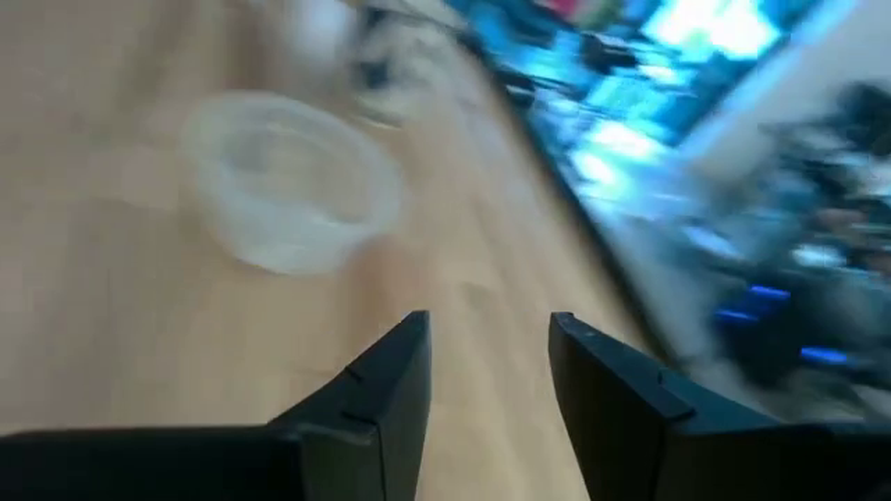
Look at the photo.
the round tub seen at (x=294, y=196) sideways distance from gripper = 11 cm to the left
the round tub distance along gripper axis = 19 cm
